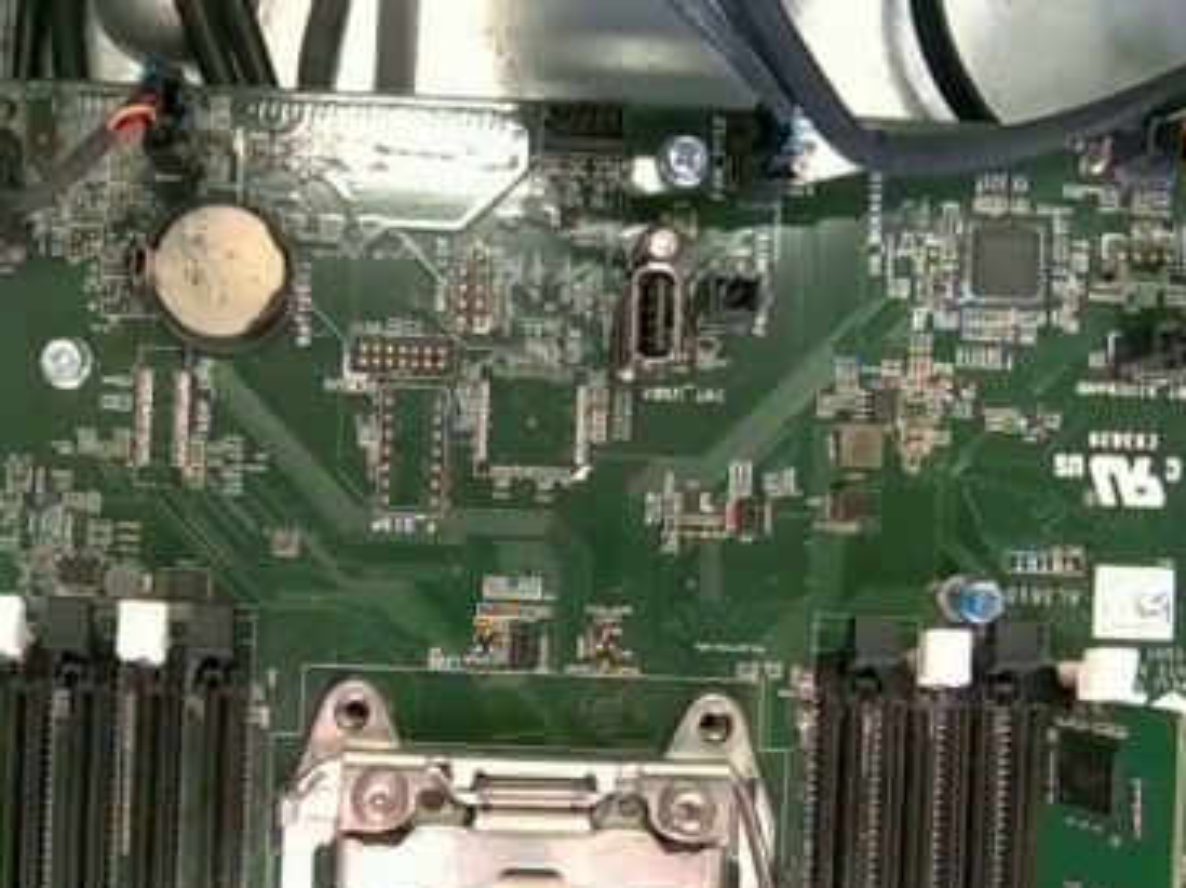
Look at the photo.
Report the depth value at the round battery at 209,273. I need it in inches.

7.6 in

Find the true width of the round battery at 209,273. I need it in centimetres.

2.1 cm

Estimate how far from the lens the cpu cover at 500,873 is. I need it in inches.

7.5 in

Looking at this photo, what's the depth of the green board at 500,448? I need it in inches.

7.9 in

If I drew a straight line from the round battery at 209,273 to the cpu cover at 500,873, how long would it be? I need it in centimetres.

9.9 cm

